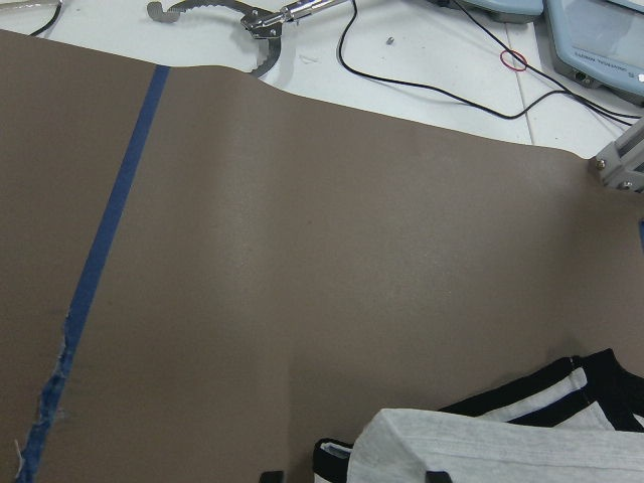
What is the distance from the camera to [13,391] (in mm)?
225

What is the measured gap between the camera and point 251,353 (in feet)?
0.85

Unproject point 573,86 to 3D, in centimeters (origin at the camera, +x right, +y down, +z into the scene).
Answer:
(34.7, -21.8, 64.5)

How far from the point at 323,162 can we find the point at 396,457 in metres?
0.20

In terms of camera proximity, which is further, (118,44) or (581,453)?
(118,44)

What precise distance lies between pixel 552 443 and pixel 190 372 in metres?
0.19

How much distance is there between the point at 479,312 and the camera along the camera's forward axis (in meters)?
0.31

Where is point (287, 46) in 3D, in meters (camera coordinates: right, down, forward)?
(-0.041, -0.232, 0.551)

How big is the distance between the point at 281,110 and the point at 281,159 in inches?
1.87

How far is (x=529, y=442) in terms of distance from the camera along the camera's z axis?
22.7 centimetres

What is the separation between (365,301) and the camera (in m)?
0.29

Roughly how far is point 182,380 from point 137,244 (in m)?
0.09

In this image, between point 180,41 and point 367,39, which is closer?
point 180,41

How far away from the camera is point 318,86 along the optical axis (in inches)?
20.92

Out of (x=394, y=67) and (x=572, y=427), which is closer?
(x=572, y=427)

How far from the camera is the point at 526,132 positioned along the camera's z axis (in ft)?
1.88

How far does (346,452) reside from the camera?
0.24m

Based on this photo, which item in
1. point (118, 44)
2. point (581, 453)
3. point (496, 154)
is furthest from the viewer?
point (118, 44)

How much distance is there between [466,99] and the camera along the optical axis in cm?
58.1

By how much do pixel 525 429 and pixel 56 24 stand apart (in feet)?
1.82

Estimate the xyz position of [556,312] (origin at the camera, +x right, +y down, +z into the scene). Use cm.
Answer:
(16.2, 4.7, 32.1)

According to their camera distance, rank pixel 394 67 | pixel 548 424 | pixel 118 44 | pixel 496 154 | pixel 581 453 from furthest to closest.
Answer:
pixel 394 67 → pixel 118 44 → pixel 496 154 → pixel 548 424 → pixel 581 453

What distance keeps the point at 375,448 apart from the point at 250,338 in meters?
0.09
